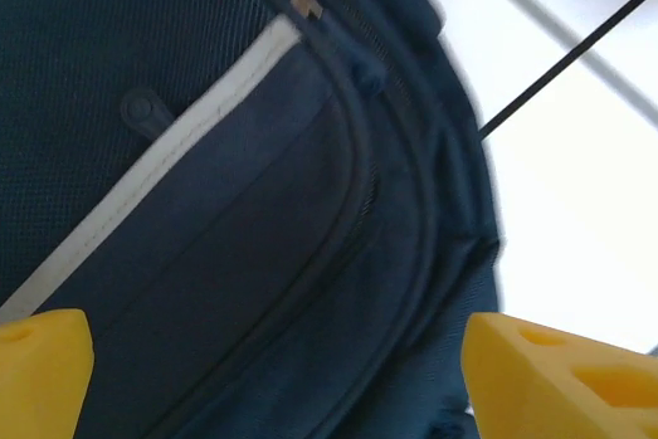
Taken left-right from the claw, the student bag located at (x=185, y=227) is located 2.5 cm left.
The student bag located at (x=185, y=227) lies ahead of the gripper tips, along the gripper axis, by 4.7 cm.
